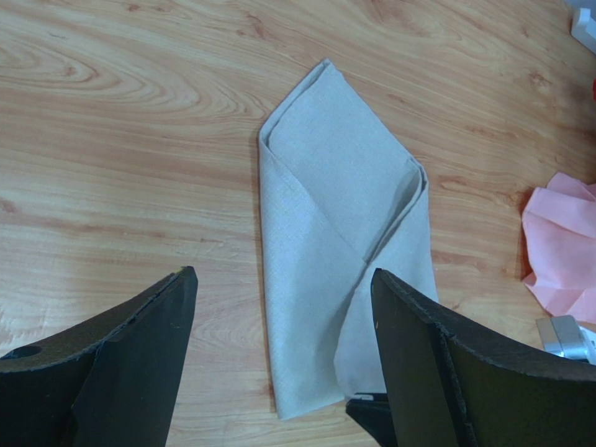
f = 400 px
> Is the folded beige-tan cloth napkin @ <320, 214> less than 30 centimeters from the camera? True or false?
false
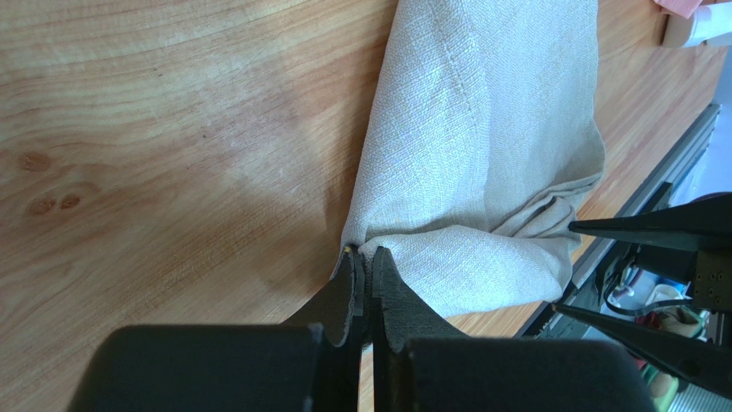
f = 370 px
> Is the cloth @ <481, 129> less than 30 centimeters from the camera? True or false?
true
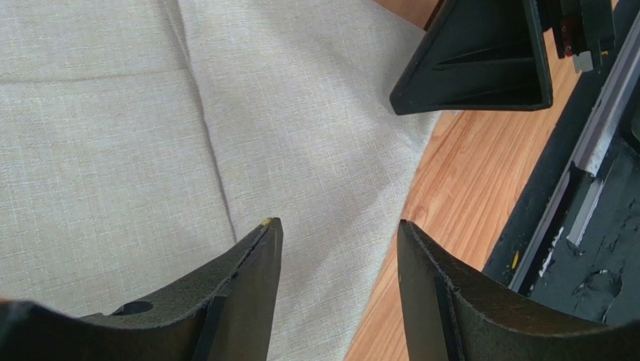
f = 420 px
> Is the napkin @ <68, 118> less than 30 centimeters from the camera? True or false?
true
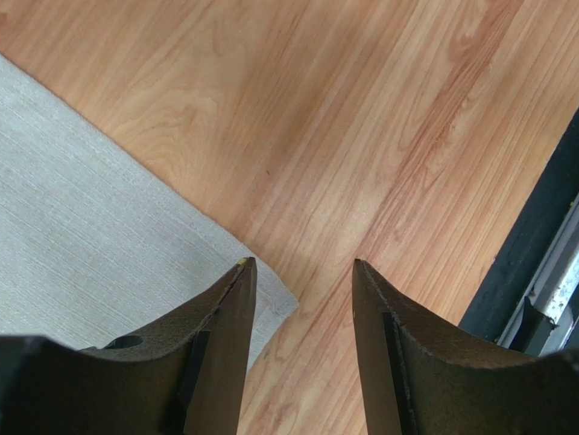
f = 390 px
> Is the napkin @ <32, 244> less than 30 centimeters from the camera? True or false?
true
